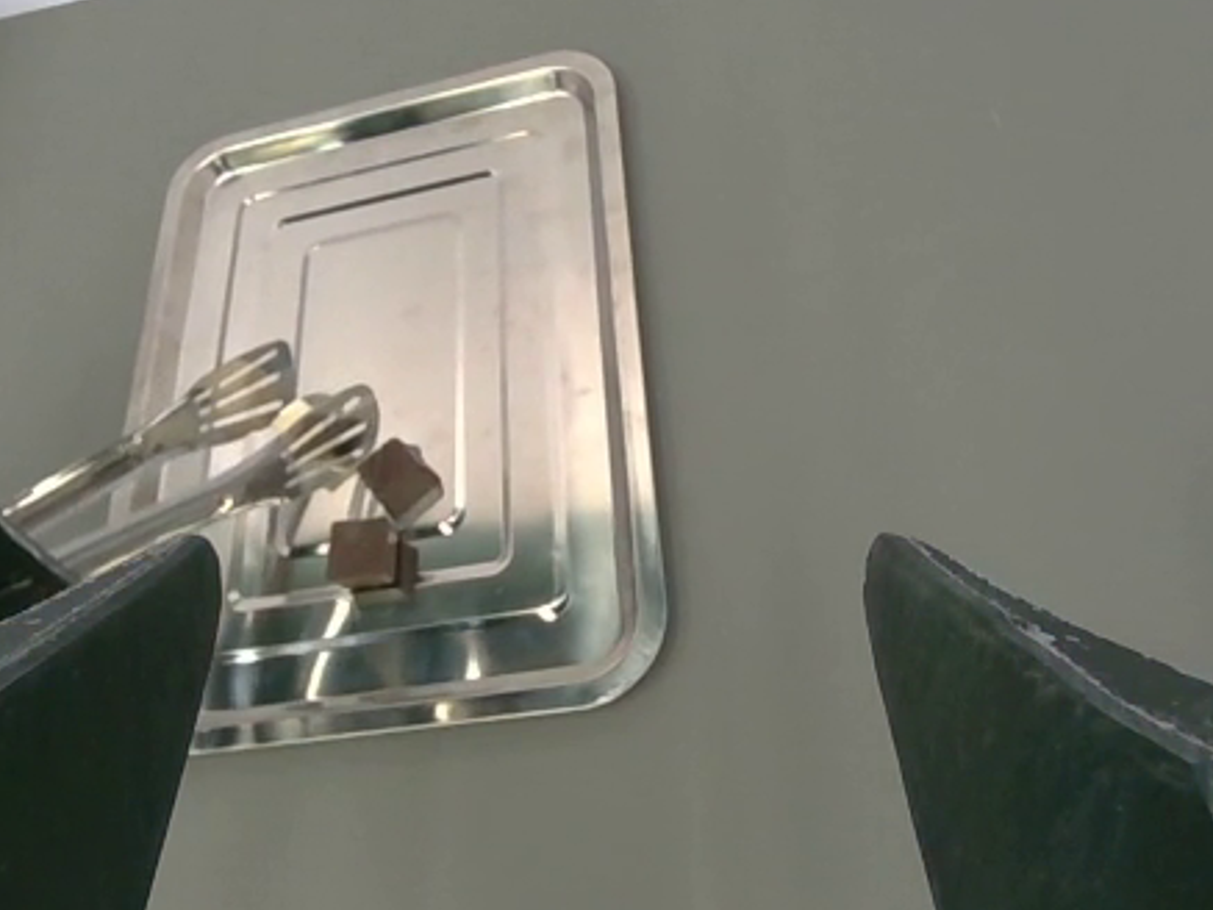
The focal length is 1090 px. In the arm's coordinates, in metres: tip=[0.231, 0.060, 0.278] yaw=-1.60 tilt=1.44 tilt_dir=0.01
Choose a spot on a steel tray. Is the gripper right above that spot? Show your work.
Steel tray: pixel (428, 239)
Going straight down, the gripper lands at: (763, 872)
Offset right in the picture ≈ -0.139 m
Offset up in the picture ≈ 0.304 m
Picture right, in the arm's axes = (cos(yaw), sin(yaw)) = (cos(-1.60), sin(-1.60)) = (-0.029, -1.000)
Picture up, in the arm's axes = (-sin(yaw), cos(yaw)) = (1.000, -0.029)
Move = offset right × picture right + offset up × picture up = -0.139 × (-0.029, -1.000) + 0.304 × (1.000, -0.029) = (0.308, 0.130) m
Goal = tip + move = (0.231, 0.060) + (0.308, 0.130) = (0.539, 0.190) m
Distance to move = √(0.308² + 0.130²) = 0.334 m
Lined up (within 0.02 m)? 0.334 ≥ 0.02, so no
